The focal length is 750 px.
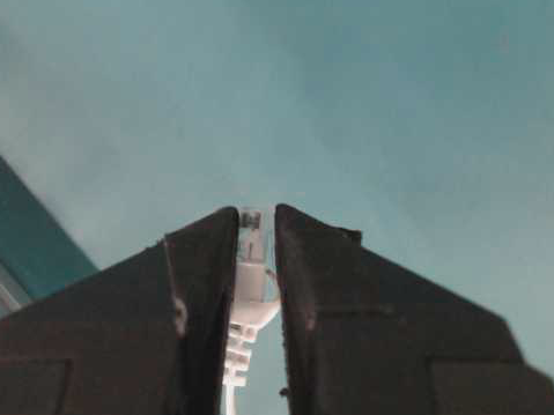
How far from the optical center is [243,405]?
228mm

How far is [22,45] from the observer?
22.2 cm

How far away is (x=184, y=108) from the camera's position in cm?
22.1

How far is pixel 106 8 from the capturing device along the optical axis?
22.0cm

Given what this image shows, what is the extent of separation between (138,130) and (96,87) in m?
0.02

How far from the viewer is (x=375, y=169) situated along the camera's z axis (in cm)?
21.9

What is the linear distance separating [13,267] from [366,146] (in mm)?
113

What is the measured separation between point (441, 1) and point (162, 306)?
156 millimetres

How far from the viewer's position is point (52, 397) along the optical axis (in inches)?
2.76

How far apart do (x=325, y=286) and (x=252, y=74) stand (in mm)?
132

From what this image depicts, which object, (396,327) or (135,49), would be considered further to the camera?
(135,49)

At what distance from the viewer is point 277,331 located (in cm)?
22.4

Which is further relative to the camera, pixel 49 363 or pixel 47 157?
pixel 47 157

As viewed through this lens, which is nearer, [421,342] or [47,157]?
[421,342]

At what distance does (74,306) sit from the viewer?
87mm

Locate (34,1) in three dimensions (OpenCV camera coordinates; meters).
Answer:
(-0.072, -0.061, 0.221)

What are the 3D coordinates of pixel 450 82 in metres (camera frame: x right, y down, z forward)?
(0.050, -0.036, 0.215)

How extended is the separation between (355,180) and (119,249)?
73mm

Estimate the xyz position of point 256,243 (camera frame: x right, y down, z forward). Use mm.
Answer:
(-5, 8, 164)

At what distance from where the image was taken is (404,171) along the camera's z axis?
21.8cm

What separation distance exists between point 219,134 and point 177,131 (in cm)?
1.2
